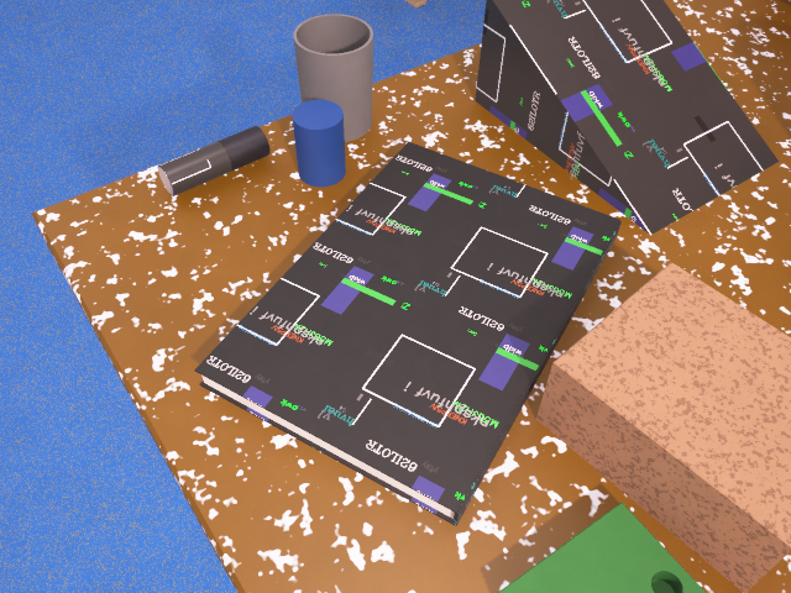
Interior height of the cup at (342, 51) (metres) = 0.066 meters
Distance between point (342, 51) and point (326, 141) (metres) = 0.093 meters
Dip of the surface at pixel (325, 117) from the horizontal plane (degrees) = 0 degrees
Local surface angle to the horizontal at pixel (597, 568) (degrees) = 0 degrees
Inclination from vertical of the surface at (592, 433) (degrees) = 0 degrees
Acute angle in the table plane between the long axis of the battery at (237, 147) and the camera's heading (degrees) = 52 degrees
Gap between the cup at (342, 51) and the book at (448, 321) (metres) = 0.039 meters
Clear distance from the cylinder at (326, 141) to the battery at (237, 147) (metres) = 0.020 meters
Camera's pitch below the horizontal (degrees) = 49 degrees
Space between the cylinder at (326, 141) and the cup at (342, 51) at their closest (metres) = 0.014 meters
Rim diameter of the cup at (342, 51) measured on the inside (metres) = 0.047 meters
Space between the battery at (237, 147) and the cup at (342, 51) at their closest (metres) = 0.035 meters
